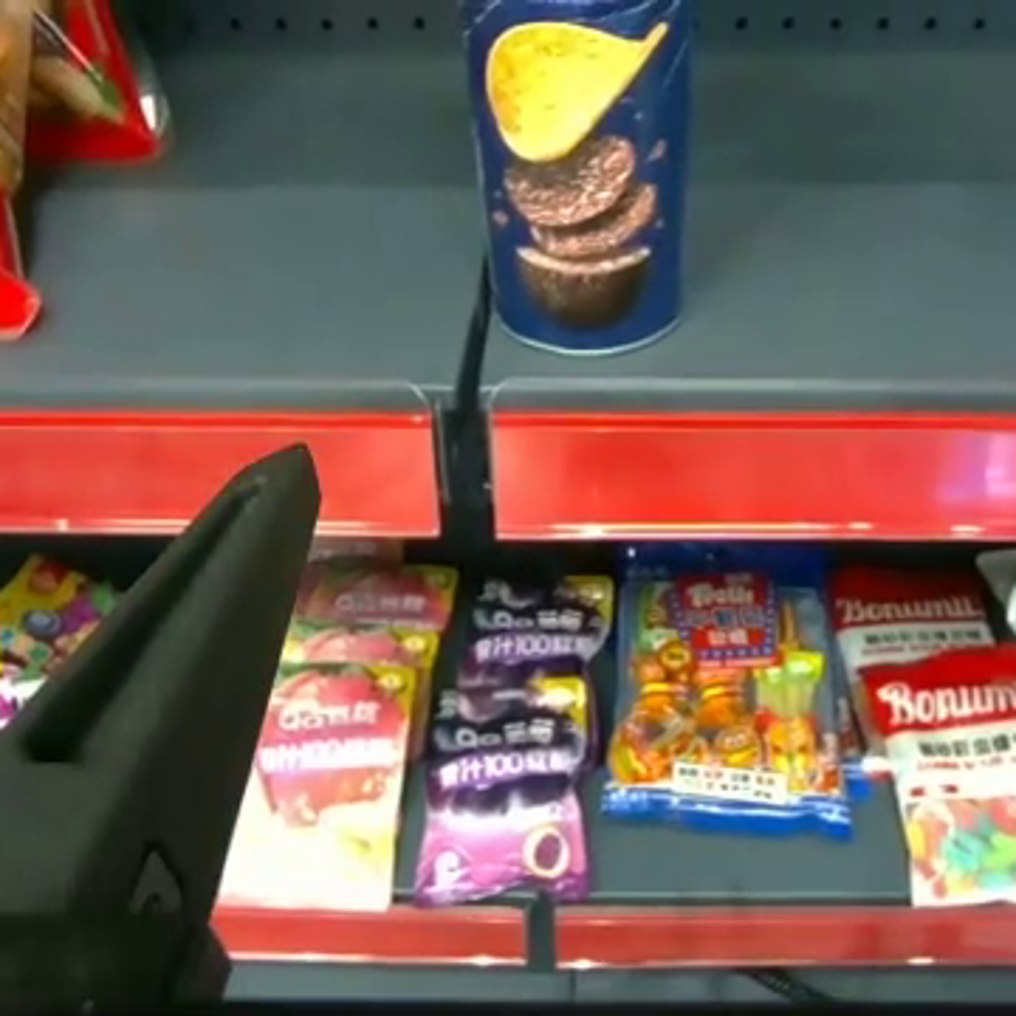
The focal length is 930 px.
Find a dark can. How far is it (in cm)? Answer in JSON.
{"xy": [577, 60], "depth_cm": 23.4}
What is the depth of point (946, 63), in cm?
46.9
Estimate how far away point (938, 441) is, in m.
0.279
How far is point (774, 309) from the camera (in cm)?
31.4
